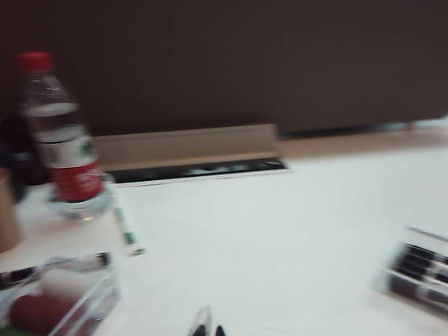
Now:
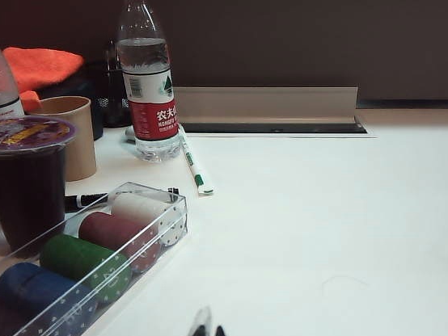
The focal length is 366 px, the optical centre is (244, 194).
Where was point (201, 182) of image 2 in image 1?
[130, 241]
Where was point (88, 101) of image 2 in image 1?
[5, 172]
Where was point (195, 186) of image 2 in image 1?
[124, 244]
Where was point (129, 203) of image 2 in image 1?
[57, 282]
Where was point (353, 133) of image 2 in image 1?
[274, 169]
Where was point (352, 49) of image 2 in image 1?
[265, 90]
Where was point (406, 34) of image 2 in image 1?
[310, 74]
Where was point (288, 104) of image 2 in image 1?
[212, 144]
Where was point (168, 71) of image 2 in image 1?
[84, 136]
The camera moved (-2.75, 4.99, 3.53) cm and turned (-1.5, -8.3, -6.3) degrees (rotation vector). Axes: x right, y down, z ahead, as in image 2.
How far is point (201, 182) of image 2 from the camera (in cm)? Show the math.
Same point in image 1: (130, 241)
Lens distortion: small
With the camera's turn undone = (130, 241) rotated by (1.5, 8.3, 6.3) degrees = (182, 220)
Shift in y = 220 − 182 = 38 px
Pixels from centre = 220 − 194 = 26 px
Depth = (focal length × move down − pixels from centre × move ahead) / shift = (366 × 4.99 − 26 × 3.53) / 38 = (1826.34 − 91.78) / 38 = 1734.56 / 38 = 45.6 cm
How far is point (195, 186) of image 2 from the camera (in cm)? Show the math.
Same point in image 1: (124, 244)
Lens distortion: small
With the camera's turn undone = (124, 244) rotated by (1.5, 8.3, 6.3) degrees = (177, 223)
Shift in y = 223 − 186 = 37 px
Pixels from centre = 223 − 194 = 29 px
Depth = (focal length × move down − pixels from centre × move ahead) / shift = (366 × 4.99 − 29 × 3.53) / 37 = (1826.34 − 102.37) / 37 = 1723.97 / 37 = 46.6 cm
